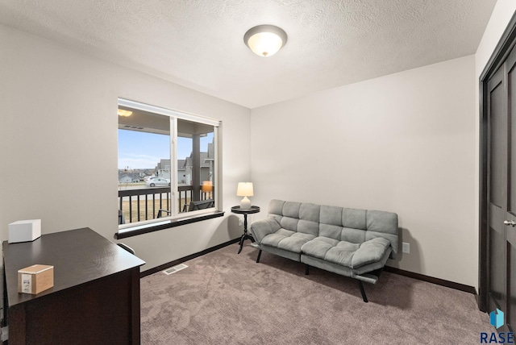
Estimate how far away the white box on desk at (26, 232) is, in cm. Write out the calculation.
Endpoints: (8, 232), (41, 229)
Physical size ≈ 25.5 cm
Apparent size = √((41 - 8)² + (232 - 229)²) = 33 px
Focal length ≈ 230 px
Depth = focal length · physical size / apparent size = 230 · 25.5 / 33 = 177.7 cm
